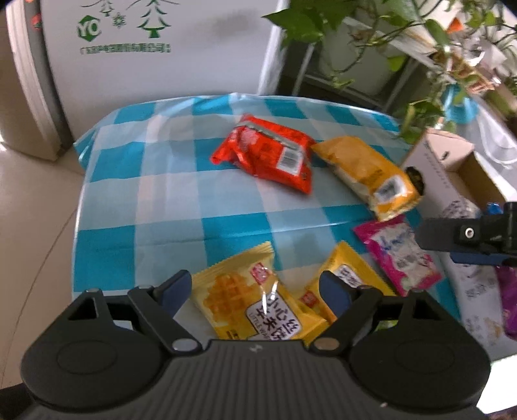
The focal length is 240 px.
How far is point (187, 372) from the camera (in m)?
0.048
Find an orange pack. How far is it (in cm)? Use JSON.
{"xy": [368, 174], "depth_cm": 21.2}
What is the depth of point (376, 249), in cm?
19.6
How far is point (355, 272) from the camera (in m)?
0.178
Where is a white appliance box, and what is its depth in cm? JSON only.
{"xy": [155, 48], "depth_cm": 29.2}
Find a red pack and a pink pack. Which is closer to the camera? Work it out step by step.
Red pack: at (268, 152), depth ≈ 21.9 cm
Pink pack: at (397, 255), depth ≈ 19.0 cm
Depths: 19.0 < 21.9
Answer: pink pack
